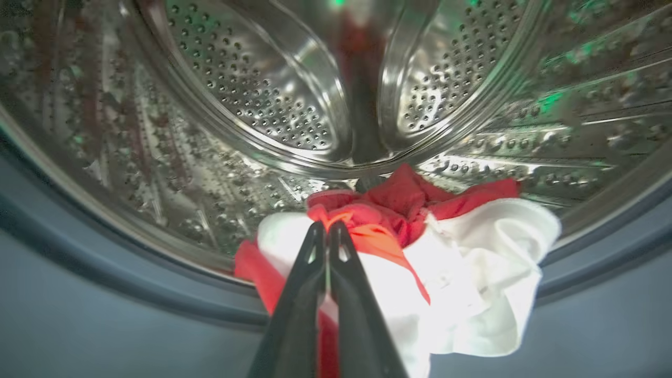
How far back from the lens is point (107, 289)? 14.2 cm.
Which one is more in the foreground, point (165, 294) or point (341, 19)? Point (165, 294).
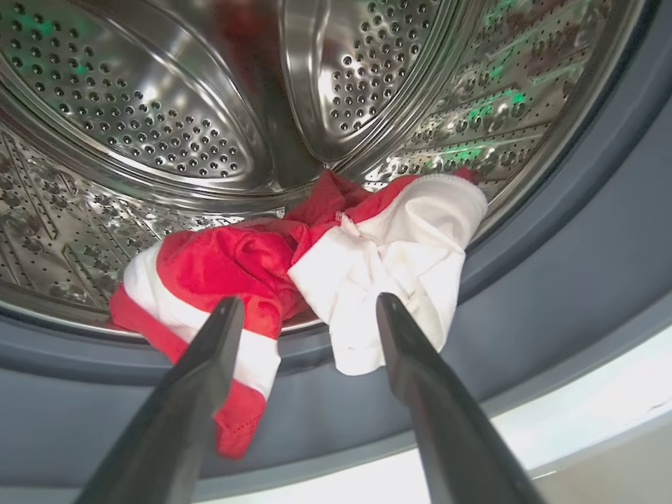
How far back from the lens is point (500, 389)? 14.4 cm.
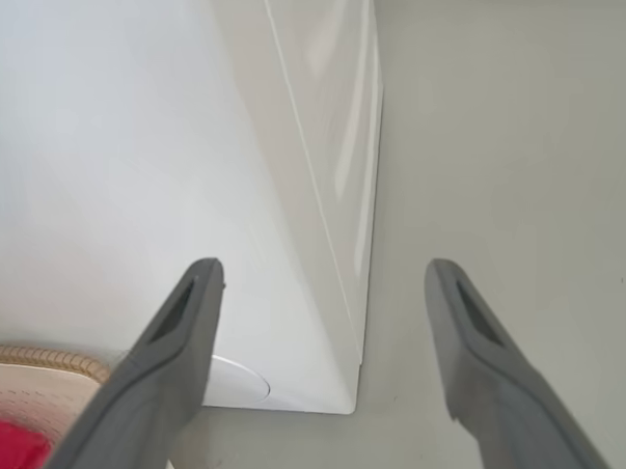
How far back from the lens is point (86, 165)? 21.0 cm.
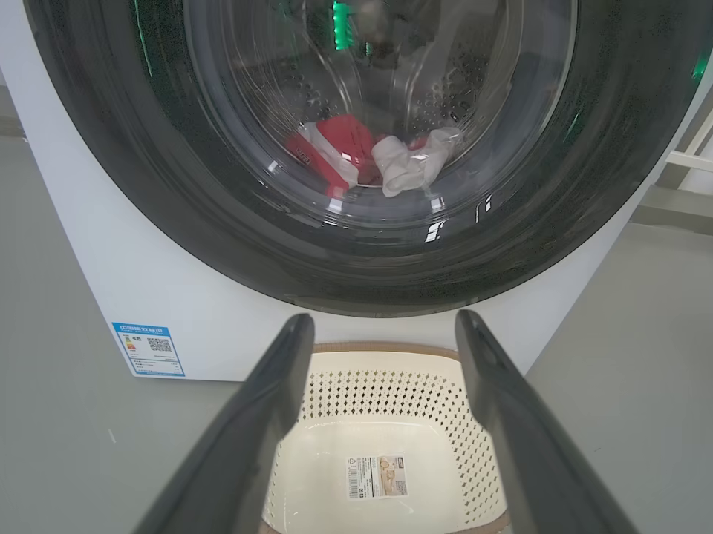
How far back from the lens is the clothes at pixel (338, 144)? 43.3 cm.
